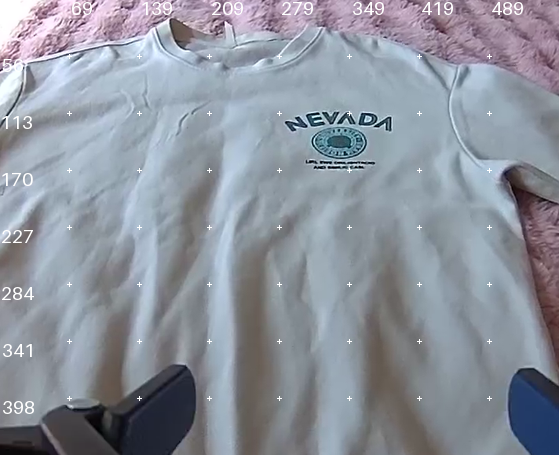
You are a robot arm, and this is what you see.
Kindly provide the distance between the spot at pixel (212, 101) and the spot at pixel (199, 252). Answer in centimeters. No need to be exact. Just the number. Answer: 21
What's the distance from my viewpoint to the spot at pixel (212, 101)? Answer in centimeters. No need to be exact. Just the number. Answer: 55
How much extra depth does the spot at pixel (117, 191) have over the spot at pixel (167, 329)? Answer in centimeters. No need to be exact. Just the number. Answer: 10
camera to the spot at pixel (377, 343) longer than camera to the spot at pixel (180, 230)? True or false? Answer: false
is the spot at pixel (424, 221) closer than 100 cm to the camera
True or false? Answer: true
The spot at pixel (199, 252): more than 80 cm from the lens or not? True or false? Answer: false
